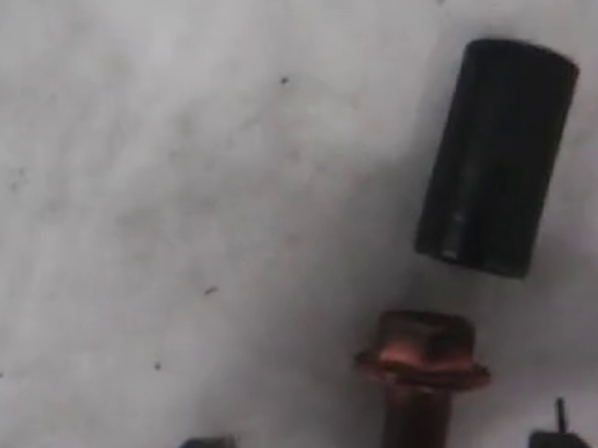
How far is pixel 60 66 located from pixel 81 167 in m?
0.017

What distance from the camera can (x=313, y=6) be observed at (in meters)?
0.163

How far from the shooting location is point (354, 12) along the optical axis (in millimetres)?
163

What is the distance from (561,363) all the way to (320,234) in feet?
0.162

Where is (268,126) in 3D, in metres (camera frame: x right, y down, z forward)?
(-0.005, -0.017, 0.161)

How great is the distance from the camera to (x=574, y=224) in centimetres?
16.5

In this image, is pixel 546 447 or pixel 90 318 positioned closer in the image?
pixel 546 447

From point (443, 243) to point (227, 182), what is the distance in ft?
0.128

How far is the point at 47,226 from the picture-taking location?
15.7 centimetres

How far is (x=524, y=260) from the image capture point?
0.494 feet

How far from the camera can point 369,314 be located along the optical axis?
16.1 centimetres

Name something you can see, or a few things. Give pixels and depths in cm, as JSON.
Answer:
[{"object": "black sleeve", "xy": [496, 159], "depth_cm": 14.9}]

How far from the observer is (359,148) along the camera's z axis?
0.533 ft

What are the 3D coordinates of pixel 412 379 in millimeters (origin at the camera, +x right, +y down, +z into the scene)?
(18, 24, 143)

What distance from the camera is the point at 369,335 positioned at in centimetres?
16.1

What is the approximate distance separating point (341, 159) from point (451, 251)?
0.090 feet
